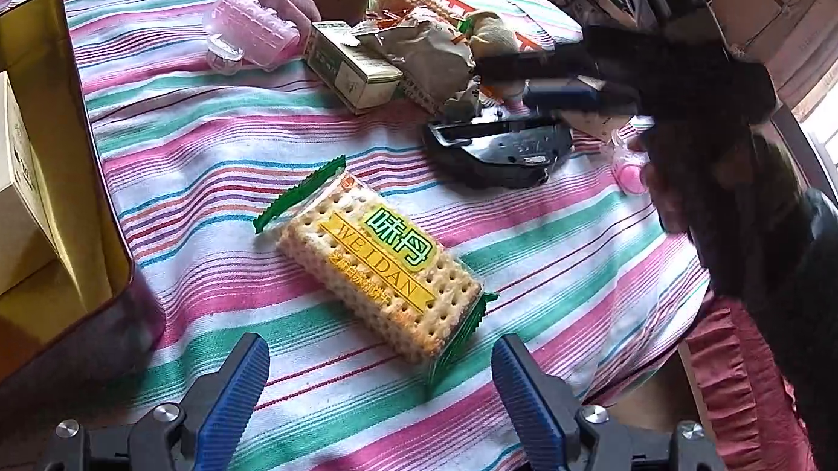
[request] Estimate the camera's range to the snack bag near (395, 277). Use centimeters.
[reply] 16 centimeters
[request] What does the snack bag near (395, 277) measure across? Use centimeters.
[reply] 5 centimeters
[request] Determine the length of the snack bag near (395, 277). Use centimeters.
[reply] 11 centimeters
